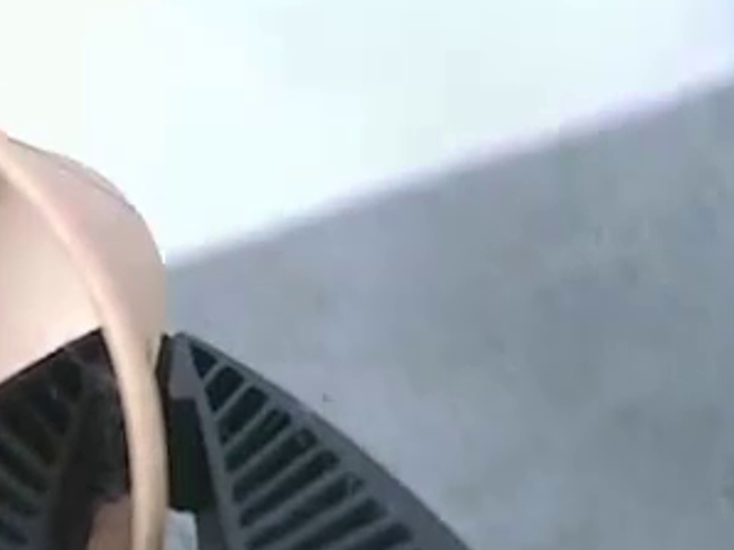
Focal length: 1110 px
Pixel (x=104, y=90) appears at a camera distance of 45cm.
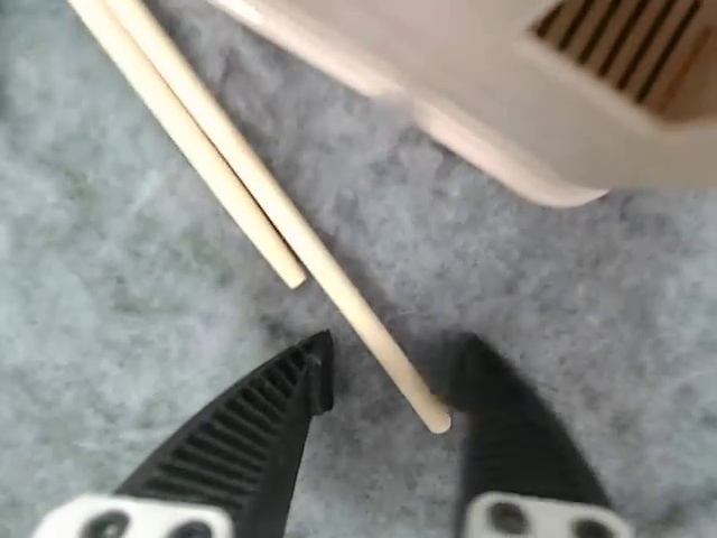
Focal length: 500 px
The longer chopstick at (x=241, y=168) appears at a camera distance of 11cm.
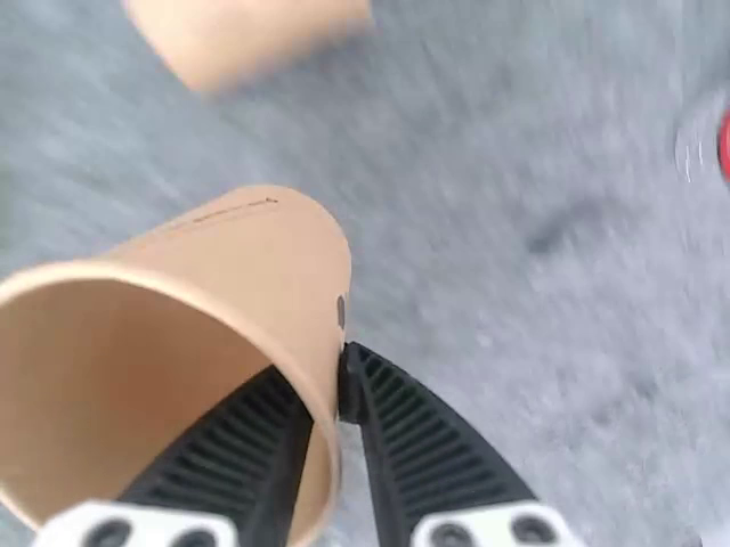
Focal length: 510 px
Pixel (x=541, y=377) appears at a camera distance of 29cm.
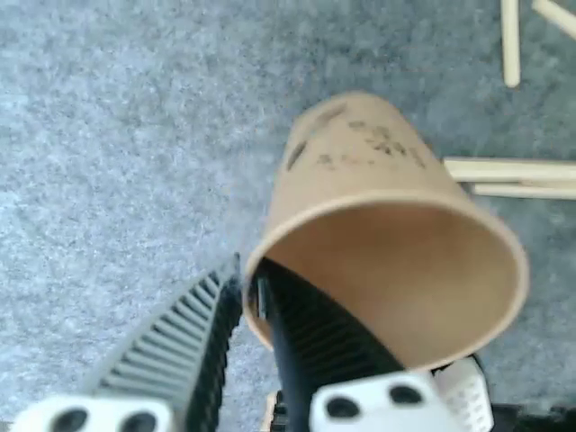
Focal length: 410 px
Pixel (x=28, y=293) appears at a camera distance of 21cm.
